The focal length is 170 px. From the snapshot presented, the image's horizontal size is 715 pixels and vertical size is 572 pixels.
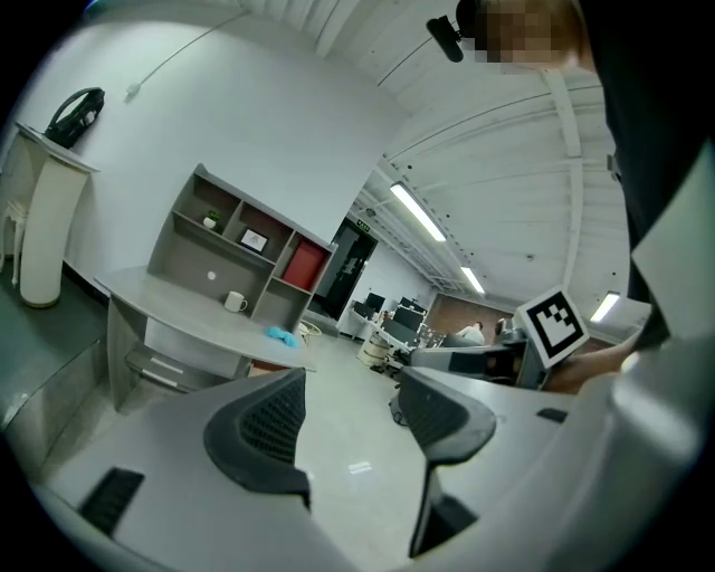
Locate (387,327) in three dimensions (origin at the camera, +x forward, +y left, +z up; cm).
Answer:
(300.6, -51.3, -79.0)

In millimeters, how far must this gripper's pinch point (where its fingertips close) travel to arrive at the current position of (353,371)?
2815

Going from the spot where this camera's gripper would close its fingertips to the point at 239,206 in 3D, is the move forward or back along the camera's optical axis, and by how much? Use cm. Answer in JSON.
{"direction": "forward", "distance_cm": 58.0}

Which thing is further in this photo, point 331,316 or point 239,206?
point 331,316

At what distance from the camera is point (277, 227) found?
3.022 feet

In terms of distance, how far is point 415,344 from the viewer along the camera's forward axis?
2.47 m

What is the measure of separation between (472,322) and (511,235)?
10.879ft

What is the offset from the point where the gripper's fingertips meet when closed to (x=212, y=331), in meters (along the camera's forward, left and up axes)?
(0.419, 0.585, -0.130)

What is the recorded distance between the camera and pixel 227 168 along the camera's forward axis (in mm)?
701

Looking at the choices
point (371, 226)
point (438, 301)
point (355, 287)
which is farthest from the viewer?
point (438, 301)

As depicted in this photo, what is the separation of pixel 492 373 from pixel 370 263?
431.5 centimetres

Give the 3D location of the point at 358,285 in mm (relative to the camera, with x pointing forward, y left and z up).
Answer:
(4327, 27, -13)

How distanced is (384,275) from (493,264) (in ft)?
8.84

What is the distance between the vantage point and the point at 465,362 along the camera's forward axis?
145 mm

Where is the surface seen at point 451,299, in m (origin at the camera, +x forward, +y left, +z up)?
(5.223, -3.115, -0.507)

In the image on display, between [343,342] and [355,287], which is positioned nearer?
[343,342]

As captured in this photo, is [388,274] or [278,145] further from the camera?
[388,274]

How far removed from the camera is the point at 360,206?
3515 millimetres

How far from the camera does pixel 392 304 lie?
495.7cm

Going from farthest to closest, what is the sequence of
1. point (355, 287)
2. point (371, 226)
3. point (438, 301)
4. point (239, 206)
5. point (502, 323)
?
point (438, 301) → point (355, 287) → point (371, 226) → point (239, 206) → point (502, 323)

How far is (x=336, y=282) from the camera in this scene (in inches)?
185.37

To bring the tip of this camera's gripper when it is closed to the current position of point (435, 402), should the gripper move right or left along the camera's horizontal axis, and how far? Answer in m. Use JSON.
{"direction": "right", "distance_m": 0.032}

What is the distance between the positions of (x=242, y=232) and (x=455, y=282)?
17.181ft

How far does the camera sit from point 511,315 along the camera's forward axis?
3.77 metres

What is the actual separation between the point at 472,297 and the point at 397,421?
14.929 ft

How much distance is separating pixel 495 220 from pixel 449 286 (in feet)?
11.21

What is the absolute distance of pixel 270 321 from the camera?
990 millimetres
